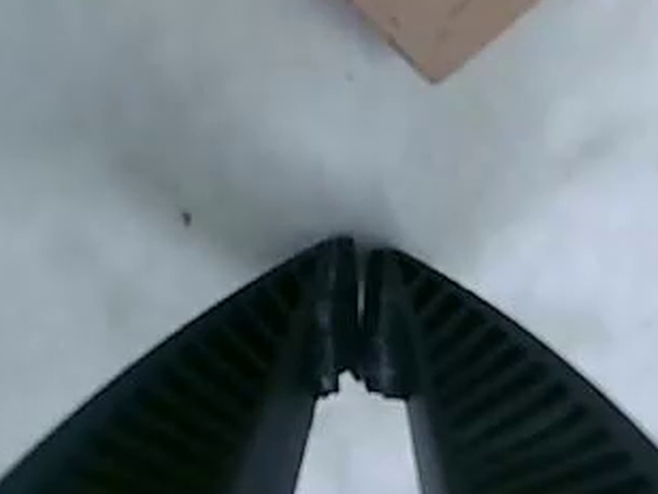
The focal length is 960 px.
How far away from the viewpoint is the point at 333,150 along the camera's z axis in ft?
0.361

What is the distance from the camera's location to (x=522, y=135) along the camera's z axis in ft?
0.352

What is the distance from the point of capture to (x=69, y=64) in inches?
4.23

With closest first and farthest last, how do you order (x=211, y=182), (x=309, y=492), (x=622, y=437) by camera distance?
1. (x=622, y=437)
2. (x=211, y=182)
3. (x=309, y=492)

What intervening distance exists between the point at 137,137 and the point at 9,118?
14 millimetres

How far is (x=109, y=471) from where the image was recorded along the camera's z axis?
3.55 inches

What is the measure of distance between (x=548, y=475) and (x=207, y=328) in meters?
0.040

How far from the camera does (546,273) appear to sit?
115 mm

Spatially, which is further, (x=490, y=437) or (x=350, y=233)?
(x=350, y=233)

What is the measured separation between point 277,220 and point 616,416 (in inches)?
1.76

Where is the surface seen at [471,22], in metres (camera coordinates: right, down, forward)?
(0.014, -0.022, 0.092)

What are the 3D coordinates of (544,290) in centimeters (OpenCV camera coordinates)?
(2.6, 0.5, 11.7)

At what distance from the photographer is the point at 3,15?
0.105 m

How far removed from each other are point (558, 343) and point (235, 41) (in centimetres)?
5.5

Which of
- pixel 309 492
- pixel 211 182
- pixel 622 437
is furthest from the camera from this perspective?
pixel 309 492

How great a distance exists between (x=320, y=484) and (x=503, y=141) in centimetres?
5.5

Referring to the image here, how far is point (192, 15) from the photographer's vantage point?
103 millimetres

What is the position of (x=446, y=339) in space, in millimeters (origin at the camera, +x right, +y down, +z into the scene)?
(13, 10, 105)

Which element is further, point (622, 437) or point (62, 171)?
point (62, 171)

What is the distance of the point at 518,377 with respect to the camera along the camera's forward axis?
9.9cm

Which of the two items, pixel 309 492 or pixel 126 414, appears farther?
pixel 309 492

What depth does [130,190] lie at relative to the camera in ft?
0.376

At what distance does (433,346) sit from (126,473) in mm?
34
